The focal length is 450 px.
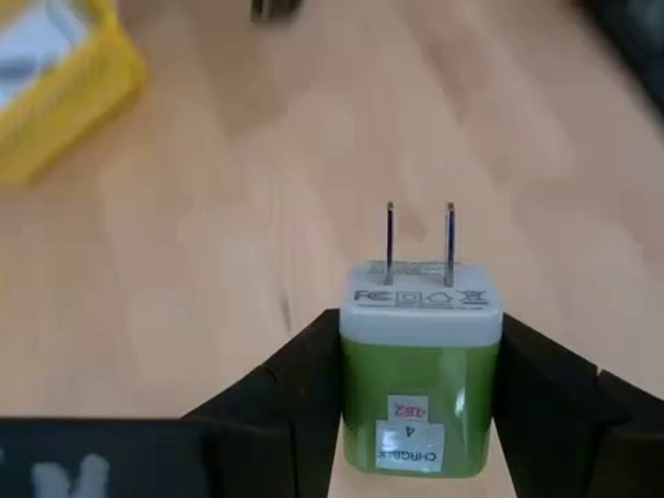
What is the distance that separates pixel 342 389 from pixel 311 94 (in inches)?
9.62

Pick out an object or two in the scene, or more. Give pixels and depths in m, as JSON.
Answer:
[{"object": "green wall charger", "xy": [422, 296], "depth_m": 0.085}]

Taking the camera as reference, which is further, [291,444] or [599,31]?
[599,31]

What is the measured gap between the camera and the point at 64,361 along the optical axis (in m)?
0.284

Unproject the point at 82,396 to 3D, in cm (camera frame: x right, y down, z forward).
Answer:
(-14.9, 8.8, 27.4)

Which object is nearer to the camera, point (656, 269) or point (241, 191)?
point (656, 269)

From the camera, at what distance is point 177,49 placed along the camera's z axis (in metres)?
0.337

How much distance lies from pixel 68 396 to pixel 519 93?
326 mm

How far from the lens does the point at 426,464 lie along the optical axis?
3.39 inches

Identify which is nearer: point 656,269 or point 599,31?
point 656,269

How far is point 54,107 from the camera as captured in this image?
11.81 inches

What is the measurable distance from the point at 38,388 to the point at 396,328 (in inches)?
11.34

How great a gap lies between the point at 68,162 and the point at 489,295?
1.103 ft

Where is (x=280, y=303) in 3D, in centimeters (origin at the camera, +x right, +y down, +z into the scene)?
(-2.9, 3.2, 26.0)

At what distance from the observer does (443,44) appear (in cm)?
28.3

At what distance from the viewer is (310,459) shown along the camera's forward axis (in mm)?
69

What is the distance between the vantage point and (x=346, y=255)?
0.849ft

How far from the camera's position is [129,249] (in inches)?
11.64
